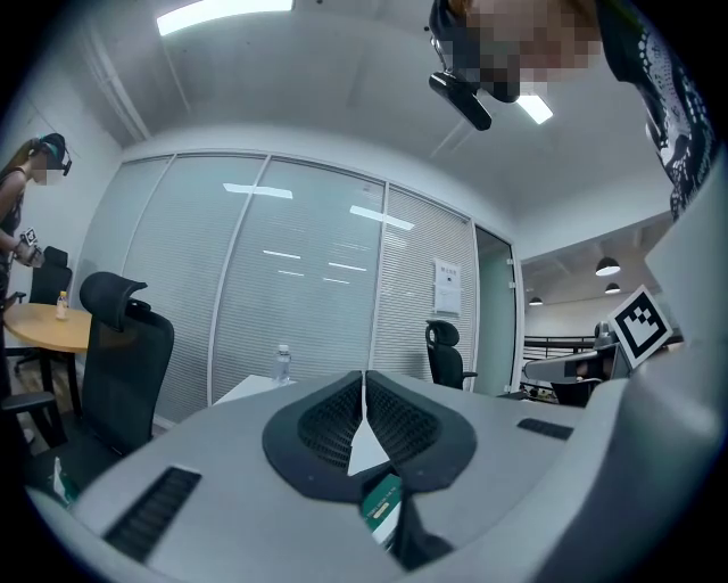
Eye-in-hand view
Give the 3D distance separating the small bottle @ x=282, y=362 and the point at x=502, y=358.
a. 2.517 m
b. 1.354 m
a
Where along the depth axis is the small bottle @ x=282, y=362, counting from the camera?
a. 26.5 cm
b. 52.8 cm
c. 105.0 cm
b
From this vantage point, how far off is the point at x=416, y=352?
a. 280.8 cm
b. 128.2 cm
b
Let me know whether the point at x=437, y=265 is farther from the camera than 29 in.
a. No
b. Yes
b
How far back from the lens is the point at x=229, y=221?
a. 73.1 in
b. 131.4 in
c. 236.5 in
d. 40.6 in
d
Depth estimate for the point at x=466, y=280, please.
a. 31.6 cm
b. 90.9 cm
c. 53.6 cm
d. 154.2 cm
d
